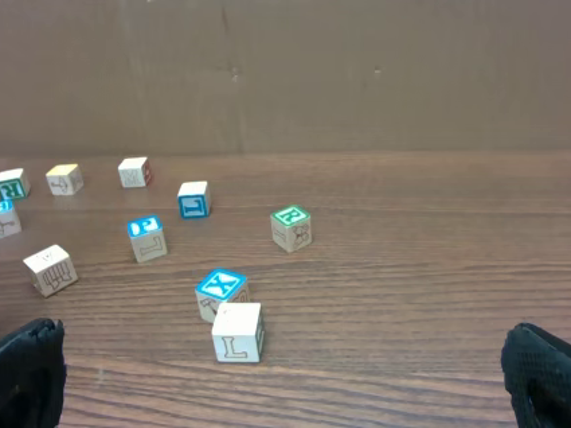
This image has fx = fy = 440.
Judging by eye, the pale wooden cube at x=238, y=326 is 29.9 centimeters from the camera.
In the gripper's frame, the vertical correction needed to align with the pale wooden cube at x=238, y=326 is 14.2 centimeters down.
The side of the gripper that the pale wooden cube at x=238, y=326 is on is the left.
